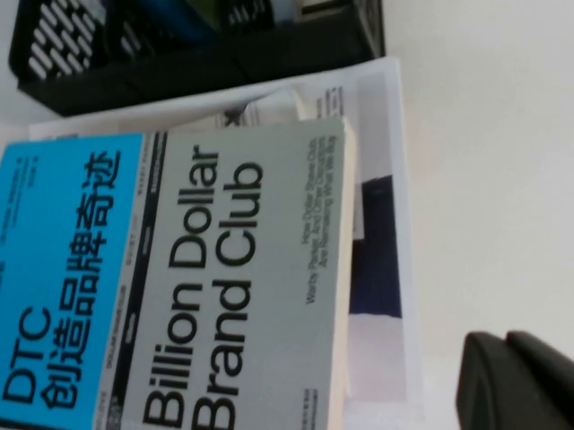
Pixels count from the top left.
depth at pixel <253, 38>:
31.8 cm
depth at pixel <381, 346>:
28.5 cm
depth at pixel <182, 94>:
37.6 cm
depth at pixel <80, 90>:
37.5 cm
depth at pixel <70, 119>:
39.9 cm
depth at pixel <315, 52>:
33.2 cm
